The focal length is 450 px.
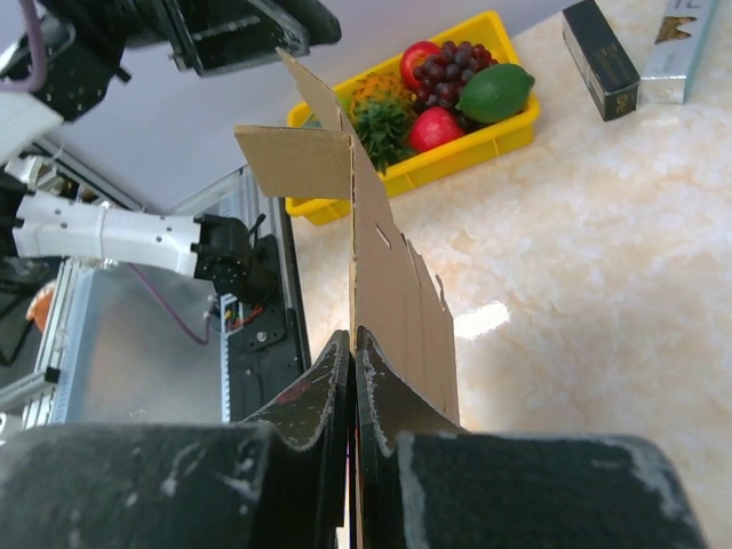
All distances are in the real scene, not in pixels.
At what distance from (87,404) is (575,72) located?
936mm

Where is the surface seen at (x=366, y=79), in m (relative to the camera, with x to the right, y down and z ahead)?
(0.001, -0.299, 0.670)

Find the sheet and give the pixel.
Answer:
[394,275]

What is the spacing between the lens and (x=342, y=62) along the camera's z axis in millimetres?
750

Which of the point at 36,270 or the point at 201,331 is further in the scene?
the point at 36,270

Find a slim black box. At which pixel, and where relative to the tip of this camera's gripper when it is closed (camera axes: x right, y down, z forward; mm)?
(601, 44), offset (304, -319, 417)

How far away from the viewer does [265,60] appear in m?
0.277

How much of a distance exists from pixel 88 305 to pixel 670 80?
1.036 metres

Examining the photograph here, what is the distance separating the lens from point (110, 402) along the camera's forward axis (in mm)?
741

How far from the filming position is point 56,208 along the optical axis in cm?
51.4

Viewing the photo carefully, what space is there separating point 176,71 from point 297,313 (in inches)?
17.13

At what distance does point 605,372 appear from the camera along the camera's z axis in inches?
17.25

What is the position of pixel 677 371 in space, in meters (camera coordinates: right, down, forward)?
(0.290, 0.086, 0.412)

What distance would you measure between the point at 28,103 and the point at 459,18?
630 millimetres

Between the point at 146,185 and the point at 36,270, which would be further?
the point at 36,270

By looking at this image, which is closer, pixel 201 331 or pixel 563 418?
pixel 563 418

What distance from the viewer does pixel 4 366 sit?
8.047ft

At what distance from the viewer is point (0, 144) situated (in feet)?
1.320

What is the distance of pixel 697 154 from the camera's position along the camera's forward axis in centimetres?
49.5
